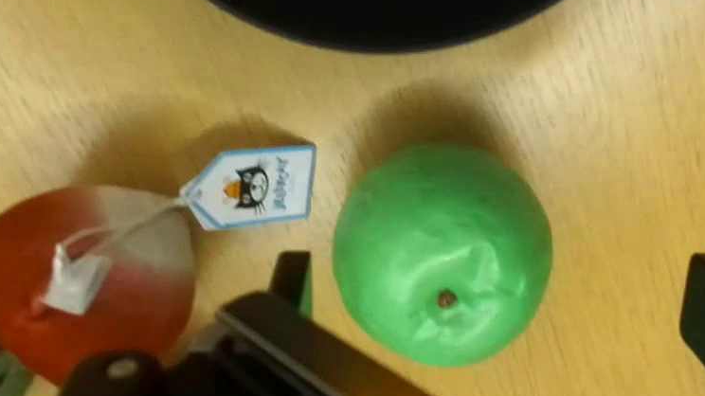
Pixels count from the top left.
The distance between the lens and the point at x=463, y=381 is 321 mm.
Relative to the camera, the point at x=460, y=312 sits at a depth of 227 mm.
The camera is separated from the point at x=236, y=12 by 197 mm.
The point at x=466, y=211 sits 223 mm from the camera.
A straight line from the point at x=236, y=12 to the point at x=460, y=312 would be 117 mm long.
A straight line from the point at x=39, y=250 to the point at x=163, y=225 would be 45 mm long.
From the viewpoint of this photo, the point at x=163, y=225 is 266 mm away.
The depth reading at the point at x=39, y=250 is 237 mm.
